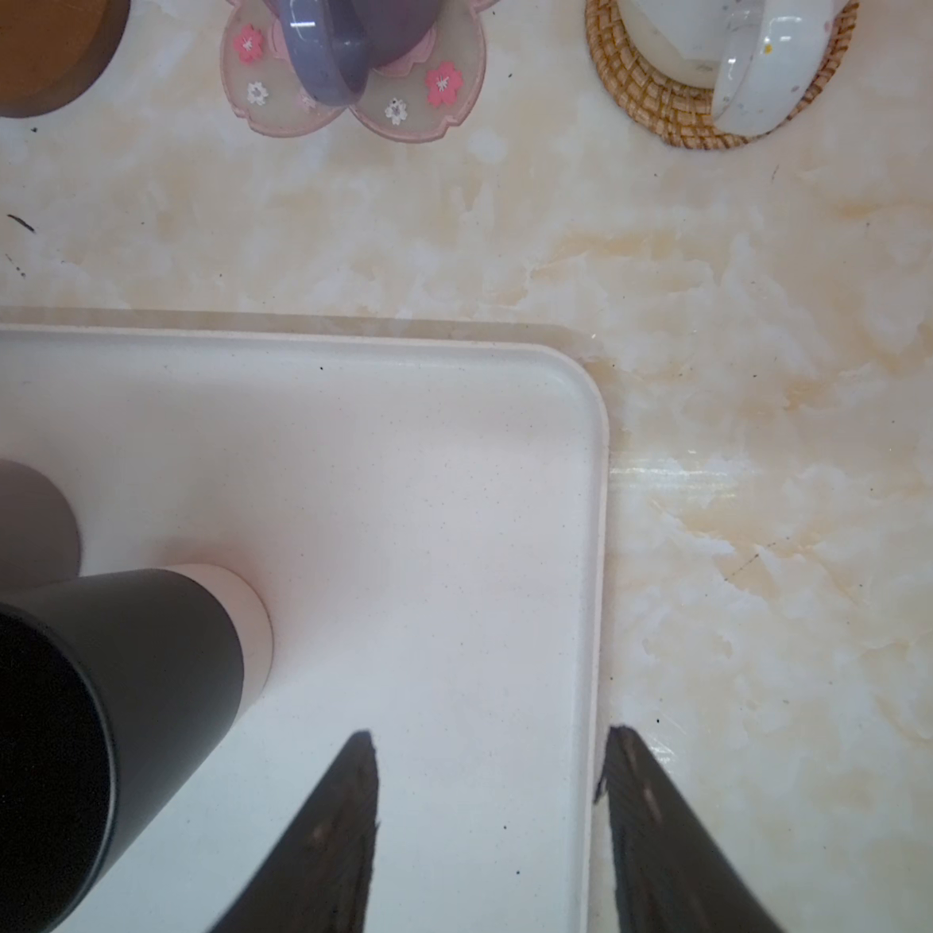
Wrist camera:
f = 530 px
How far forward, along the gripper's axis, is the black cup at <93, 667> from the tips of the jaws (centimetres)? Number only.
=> 3.9
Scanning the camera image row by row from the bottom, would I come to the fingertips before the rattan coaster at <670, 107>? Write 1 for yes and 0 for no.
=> 1
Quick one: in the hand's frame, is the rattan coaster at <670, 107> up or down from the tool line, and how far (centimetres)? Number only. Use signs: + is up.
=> 11.1
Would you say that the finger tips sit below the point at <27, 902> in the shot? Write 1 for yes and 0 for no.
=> 0
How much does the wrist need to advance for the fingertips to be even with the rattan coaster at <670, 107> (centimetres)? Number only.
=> 19.5
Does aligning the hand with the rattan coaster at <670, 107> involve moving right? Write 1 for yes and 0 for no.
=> 1
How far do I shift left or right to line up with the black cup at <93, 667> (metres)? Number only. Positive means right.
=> -0.103
